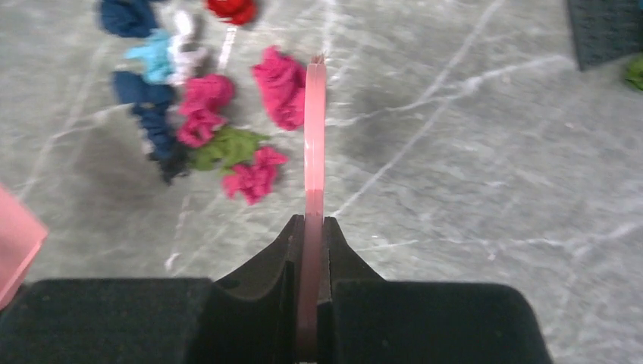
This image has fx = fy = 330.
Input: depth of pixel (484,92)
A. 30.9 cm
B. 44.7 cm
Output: A. 30.9 cm
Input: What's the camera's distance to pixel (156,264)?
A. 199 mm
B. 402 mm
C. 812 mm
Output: B. 402 mm
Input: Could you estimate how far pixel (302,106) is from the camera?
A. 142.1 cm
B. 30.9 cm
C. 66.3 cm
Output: B. 30.9 cm
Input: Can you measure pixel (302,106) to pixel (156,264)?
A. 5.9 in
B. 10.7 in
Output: B. 10.7 in
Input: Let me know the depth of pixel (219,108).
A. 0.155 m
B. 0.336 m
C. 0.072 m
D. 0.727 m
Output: B. 0.336 m
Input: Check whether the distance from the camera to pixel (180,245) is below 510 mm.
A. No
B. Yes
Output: B. Yes
